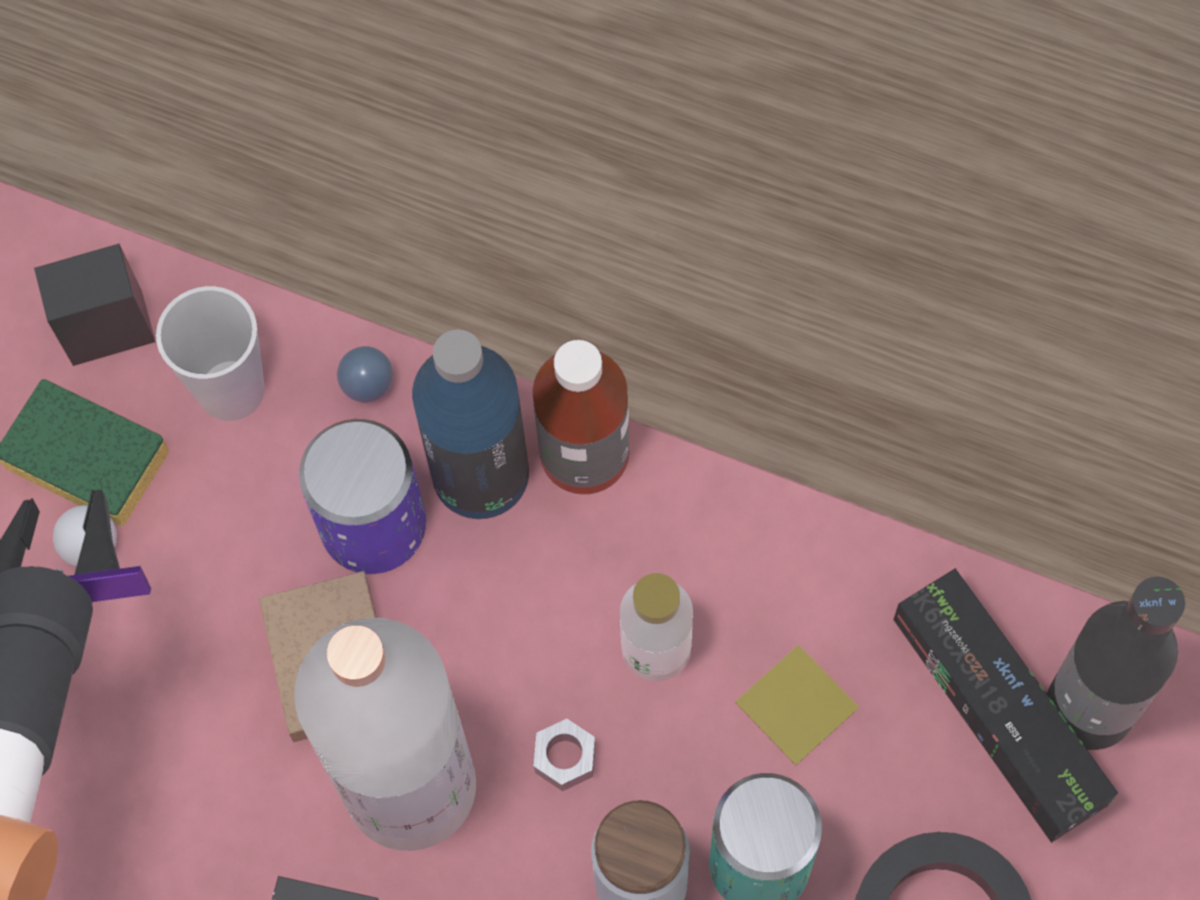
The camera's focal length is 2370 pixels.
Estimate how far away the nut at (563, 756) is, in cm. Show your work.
Physical span ≈ 4.7 cm
Opposite edges: (561, 790), (567, 719)
Span in the image = √((567 - 561)² + (790 - 719)²) = 71 px
Depth = focal length · physical span / span in the image = 2370 · 4.7 / 71 = 156.9 cm
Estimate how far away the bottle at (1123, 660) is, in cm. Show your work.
Physical span ≈ 5.8 cm
Opposite edges: (1081, 630), (1160, 687)
Span in the image = √((1160 - 1081)² + (687 - 630)²) = 97 px
Depth = focal length · physical span / span in the image = 2370 · 5.8 / 97 = 141.7 cm
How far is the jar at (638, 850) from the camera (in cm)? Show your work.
Physical span ≈ 5.9 cm
Opposite edges: (591, 850), (688, 850)
Span in the image = 688 - 591 = 97 px
Depth = focal length · physical span / span in the image = 2370 · 5.9 / 97 = 144.2 cm
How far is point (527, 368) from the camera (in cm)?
259.8
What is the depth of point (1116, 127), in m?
2.691
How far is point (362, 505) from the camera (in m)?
1.528
